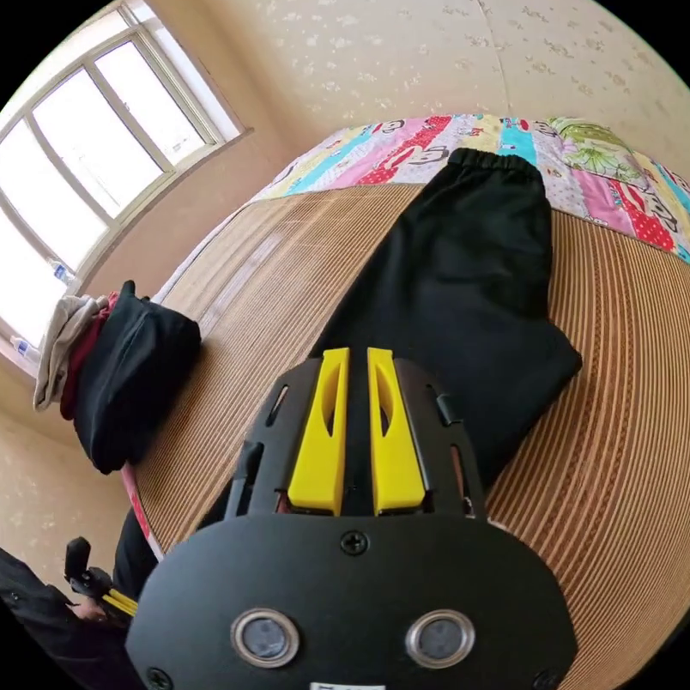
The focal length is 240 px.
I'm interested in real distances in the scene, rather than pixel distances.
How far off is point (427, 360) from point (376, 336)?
7.8 cm

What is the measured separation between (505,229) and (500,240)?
0.106 ft

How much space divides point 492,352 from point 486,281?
0.351 ft

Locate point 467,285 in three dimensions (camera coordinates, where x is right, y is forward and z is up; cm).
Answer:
(16.6, 29.9, 8.3)

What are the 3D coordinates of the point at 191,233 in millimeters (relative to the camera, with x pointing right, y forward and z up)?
(-944, 1233, 700)

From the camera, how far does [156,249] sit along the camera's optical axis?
110.9cm

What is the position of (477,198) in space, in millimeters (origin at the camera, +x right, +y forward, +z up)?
(259, 386, 294)

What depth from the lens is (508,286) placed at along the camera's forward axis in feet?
0.899

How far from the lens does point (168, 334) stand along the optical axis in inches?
14.96

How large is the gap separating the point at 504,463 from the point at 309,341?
12.40 inches

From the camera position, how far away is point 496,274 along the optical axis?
28.9 cm

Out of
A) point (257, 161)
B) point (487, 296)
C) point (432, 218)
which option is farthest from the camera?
point (257, 161)

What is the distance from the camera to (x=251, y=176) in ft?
4.479

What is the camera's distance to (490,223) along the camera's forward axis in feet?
1.121

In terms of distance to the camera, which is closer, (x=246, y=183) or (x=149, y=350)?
(x=149, y=350)

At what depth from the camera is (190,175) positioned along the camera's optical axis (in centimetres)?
109.6

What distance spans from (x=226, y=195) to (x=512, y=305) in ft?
5.610

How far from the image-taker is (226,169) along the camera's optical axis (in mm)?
1239

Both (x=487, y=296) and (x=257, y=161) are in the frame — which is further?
(x=257, y=161)

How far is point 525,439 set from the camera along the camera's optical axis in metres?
0.197

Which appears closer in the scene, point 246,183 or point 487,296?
point 487,296

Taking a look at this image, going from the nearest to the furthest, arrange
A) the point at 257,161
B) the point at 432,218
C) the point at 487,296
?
1. the point at 487,296
2. the point at 432,218
3. the point at 257,161

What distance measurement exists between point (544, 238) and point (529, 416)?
30.2cm
